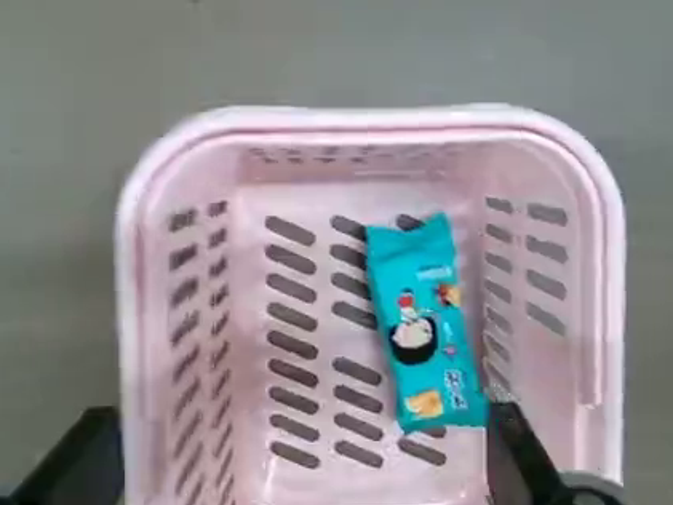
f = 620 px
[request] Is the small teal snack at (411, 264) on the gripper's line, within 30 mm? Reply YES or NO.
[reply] NO
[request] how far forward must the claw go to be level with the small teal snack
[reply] The small teal snack is 210 mm ahead.
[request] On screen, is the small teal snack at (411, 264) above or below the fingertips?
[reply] In the 2D image, the small teal snack at (411, 264) is above the fingertips.
